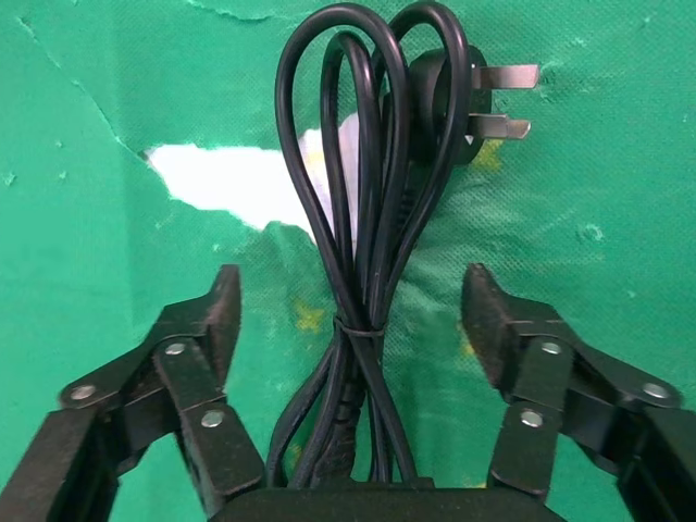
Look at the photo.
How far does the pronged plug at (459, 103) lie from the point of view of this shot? About 13.3 cm
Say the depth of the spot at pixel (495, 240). About 17.8 cm
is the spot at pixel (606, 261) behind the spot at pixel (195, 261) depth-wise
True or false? False
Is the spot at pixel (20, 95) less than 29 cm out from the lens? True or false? True
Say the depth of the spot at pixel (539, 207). About 17.3 cm
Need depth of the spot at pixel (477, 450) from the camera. About 19.3 cm
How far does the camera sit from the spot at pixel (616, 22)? About 16.0 cm
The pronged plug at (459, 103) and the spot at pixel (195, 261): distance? About 13.0 cm
